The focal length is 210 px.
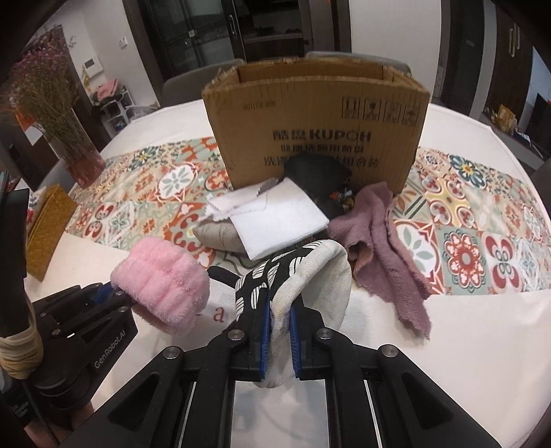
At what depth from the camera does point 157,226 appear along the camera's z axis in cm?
29.0

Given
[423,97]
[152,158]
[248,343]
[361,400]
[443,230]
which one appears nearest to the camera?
[361,400]

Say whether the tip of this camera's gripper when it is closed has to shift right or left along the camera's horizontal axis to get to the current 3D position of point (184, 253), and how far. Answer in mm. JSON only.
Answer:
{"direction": "left", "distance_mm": 70}

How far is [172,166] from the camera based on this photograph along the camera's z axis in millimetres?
374

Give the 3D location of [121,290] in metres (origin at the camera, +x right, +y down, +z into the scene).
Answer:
(-0.114, 0.038, 0.120)

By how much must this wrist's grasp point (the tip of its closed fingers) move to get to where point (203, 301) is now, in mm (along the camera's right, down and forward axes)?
(-59, 12, 22)

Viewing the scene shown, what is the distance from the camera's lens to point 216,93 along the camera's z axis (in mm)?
165

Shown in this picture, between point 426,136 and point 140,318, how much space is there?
23.91 inches

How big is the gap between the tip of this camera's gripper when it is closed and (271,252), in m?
0.058

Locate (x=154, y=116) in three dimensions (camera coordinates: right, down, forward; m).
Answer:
(-0.487, -0.472, 0.626)

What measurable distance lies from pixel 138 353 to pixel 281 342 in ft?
0.687

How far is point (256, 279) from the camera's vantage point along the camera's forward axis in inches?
5.17

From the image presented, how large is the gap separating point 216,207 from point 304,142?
0.441 ft

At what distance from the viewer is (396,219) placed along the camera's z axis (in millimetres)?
241

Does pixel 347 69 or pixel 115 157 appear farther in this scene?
pixel 115 157

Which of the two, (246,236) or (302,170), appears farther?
(302,170)

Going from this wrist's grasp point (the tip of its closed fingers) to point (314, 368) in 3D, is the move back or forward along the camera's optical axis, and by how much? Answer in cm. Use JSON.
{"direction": "back", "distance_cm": 6.6}

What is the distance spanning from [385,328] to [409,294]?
4.3 cm

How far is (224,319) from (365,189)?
0.720 feet

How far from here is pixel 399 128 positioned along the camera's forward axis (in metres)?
0.172

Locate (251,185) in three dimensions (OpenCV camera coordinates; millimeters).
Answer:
(-36, -67, 269)

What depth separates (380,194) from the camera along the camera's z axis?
23.4 centimetres

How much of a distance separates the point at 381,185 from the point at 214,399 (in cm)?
26.2

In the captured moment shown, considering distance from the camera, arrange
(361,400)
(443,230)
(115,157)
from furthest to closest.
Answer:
1. (115,157)
2. (443,230)
3. (361,400)

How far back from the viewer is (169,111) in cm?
60.8

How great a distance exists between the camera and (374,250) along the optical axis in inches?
7.89
